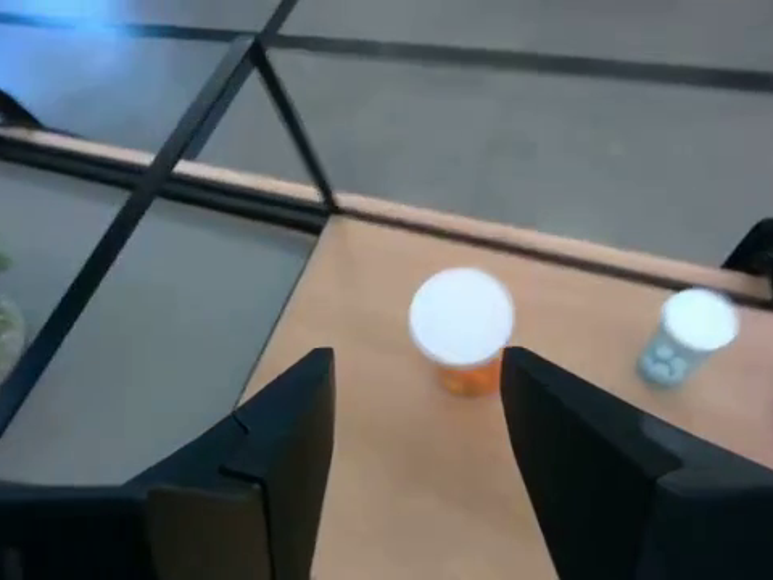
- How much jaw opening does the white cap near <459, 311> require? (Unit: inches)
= 1.7
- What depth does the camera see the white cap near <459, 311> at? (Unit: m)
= 0.225
